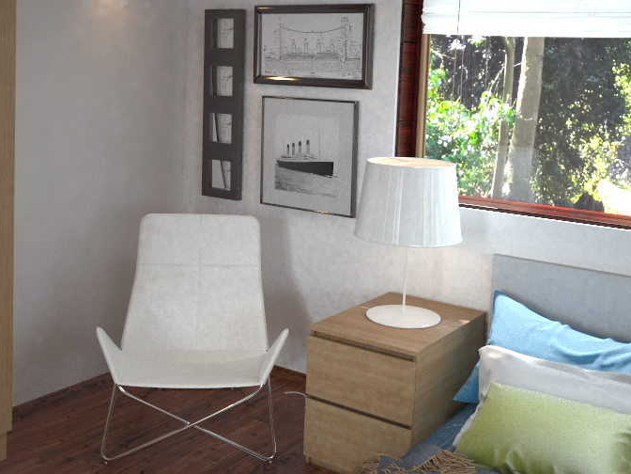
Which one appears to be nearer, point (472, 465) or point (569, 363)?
point (472, 465)

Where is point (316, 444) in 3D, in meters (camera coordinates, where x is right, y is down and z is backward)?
(0.00, 0.73, -3.05)

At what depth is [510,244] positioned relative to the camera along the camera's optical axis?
3.20 metres

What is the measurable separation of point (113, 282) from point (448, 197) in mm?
1697

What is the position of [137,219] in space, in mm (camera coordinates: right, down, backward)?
(-841, -84, -3878)

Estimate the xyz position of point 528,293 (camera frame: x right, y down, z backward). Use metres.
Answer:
(0.80, 0.21, -3.15)

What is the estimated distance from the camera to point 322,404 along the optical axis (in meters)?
3.01

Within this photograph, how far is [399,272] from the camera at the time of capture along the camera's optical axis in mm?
3489

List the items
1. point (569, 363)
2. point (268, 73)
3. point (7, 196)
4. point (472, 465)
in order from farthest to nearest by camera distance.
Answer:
point (268, 73) → point (569, 363) → point (7, 196) → point (472, 465)

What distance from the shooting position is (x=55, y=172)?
135 inches

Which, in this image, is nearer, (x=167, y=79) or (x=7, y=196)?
(x=7, y=196)

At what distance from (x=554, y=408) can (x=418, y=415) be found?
559 millimetres

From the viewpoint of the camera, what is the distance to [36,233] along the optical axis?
341cm

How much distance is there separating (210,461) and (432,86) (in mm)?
1717

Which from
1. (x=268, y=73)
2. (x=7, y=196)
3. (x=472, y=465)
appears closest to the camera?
(x=472, y=465)

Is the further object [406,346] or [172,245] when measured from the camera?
[172,245]

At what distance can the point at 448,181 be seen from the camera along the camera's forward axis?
9.61 feet

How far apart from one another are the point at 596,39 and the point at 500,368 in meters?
1.27

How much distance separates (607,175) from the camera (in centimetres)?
309

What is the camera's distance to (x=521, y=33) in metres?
3.14

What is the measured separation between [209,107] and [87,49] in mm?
664

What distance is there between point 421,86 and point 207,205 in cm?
125

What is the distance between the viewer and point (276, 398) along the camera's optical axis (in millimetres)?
3677
